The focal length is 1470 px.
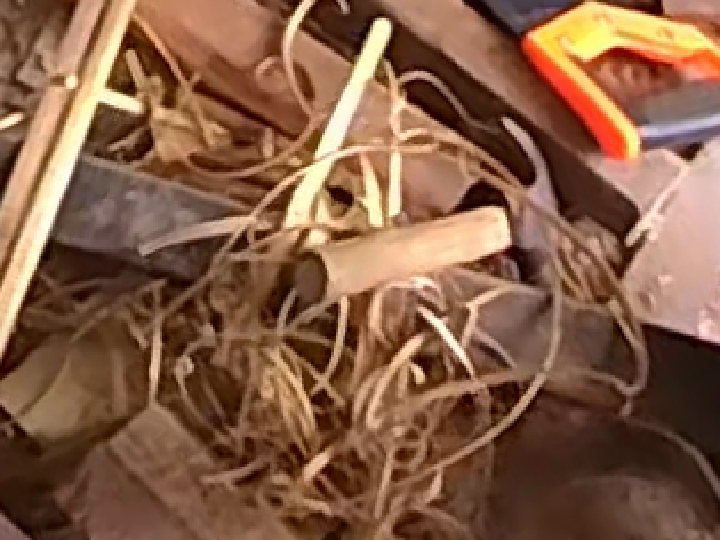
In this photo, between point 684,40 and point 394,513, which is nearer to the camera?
point 394,513

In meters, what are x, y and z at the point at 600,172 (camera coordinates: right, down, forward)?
(0.145, -0.059, 0.892)

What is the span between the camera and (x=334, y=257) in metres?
0.753

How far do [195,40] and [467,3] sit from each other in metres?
0.172

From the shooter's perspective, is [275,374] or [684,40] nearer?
[275,374]

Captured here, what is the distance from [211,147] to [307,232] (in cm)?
11.9

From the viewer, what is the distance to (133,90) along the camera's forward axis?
91.3 cm

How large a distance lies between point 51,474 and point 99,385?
0.193 feet

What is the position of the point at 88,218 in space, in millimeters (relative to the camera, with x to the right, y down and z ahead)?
(-162, -31, 873)

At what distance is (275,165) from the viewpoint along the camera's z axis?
902 millimetres

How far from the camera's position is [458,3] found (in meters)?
0.912

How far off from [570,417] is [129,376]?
269mm

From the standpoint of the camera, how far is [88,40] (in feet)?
2.938

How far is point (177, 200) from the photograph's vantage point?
86.9 cm

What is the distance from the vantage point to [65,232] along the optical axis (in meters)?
0.874

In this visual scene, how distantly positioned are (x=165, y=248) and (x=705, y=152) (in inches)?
13.62

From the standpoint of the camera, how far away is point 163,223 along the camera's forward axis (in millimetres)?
863

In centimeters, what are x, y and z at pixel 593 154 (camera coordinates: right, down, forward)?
(14.1, -7.0, 89.2)

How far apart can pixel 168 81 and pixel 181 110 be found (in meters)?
0.021

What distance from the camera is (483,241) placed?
859mm
